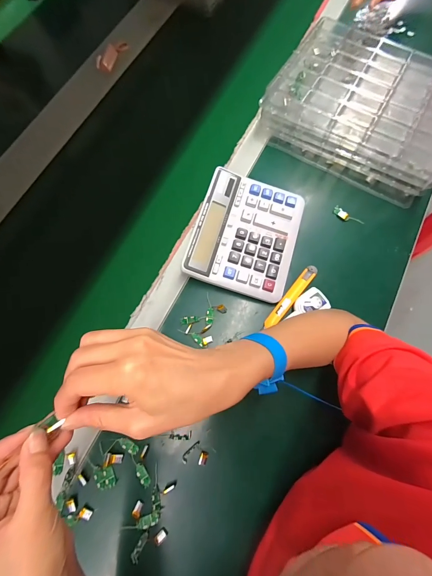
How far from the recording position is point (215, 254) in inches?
16.49

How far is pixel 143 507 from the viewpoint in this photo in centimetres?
34.6

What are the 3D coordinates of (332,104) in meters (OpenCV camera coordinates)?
(0.191, -0.300, 0.449)

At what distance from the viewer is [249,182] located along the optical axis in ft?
1.488

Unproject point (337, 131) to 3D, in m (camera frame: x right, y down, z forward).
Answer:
(0.195, -0.250, 0.439)

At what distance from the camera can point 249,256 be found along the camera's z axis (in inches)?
16.50

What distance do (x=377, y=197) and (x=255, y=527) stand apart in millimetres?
528

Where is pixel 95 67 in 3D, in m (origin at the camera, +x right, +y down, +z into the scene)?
(-0.244, -0.446, 0.556)

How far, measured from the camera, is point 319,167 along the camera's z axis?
1.627 feet

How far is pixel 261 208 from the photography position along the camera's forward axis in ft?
1.448

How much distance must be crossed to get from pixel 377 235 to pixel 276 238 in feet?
0.550

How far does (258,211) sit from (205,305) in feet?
0.561

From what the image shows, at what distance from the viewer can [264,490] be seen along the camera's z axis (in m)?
0.355

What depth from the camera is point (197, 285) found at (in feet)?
1.423

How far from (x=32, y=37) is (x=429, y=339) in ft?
8.556

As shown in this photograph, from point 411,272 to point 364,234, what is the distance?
85.6 cm

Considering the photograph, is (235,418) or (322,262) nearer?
(235,418)

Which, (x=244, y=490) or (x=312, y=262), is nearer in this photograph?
(x=244, y=490)

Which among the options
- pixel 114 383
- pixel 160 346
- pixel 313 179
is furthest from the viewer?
pixel 313 179

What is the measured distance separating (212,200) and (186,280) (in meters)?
0.132

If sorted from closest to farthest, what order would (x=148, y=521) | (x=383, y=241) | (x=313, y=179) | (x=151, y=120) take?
(x=148, y=521) → (x=383, y=241) → (x=313, y=179) → (x=151, y=120)

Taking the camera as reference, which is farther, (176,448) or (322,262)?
(322,262)

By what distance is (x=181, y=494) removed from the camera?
353 millimetres
